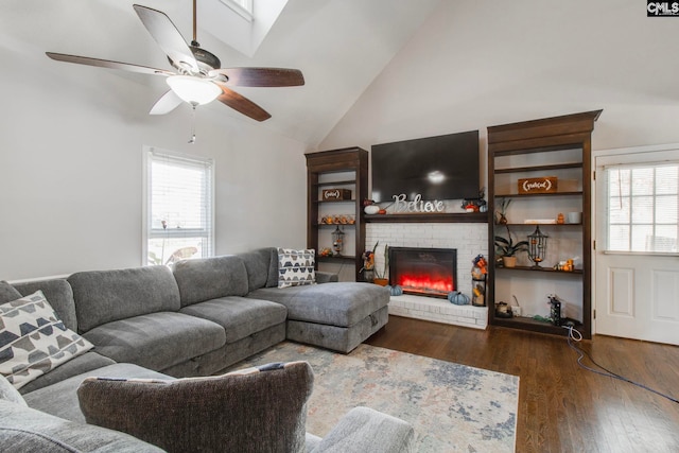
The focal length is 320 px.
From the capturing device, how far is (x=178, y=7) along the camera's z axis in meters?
2.56

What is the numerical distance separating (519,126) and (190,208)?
375cm

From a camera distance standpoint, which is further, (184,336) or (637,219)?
(637,219)

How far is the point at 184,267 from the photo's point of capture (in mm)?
3070

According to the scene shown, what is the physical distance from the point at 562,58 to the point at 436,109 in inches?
57.3

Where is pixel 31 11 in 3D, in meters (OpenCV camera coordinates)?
(-2.10, -1.47, 2.19)

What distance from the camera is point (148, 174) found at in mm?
3074

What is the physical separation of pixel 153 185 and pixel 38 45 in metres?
1.27

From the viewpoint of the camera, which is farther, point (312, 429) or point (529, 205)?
point (529, 205)

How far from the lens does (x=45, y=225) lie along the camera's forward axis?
2.44 meters

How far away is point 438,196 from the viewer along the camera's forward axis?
4.27 meters

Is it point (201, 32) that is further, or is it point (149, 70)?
point (201, 32)

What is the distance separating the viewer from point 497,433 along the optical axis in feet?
6.24

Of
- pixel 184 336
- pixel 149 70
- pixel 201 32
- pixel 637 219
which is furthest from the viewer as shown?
pixel 637 219

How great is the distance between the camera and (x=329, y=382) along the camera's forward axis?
8.14 ft

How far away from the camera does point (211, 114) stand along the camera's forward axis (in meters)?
3.70

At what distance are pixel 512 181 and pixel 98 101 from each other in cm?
436

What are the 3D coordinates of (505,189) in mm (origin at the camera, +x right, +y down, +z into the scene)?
(2030, -454, 3928)

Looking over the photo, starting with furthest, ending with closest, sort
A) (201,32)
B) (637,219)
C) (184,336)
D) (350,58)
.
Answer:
(350,58), (637,219), (201,32), (184,336)

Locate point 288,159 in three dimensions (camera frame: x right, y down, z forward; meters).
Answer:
(-0.78, -1.02, 4.88)

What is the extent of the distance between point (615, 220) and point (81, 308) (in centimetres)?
498

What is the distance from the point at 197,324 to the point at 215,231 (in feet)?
5.12

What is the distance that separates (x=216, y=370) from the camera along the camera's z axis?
2520 millimetres
